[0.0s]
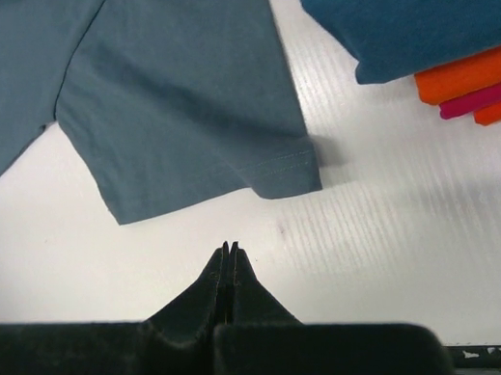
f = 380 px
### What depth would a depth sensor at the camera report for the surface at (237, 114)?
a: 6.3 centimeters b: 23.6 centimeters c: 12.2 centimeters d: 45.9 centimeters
b

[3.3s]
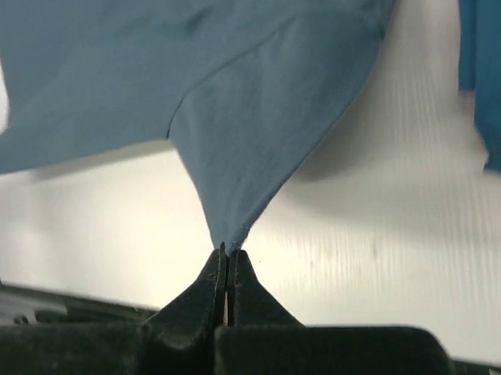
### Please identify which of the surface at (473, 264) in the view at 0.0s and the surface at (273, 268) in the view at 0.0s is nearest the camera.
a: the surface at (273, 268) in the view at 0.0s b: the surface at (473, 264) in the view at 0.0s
b

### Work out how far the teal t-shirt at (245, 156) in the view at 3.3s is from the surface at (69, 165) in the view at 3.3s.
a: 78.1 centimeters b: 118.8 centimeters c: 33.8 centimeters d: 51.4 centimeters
c

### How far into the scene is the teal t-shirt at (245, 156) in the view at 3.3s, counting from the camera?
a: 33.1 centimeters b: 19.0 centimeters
a

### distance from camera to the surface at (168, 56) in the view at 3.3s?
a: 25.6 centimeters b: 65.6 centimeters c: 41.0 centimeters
c

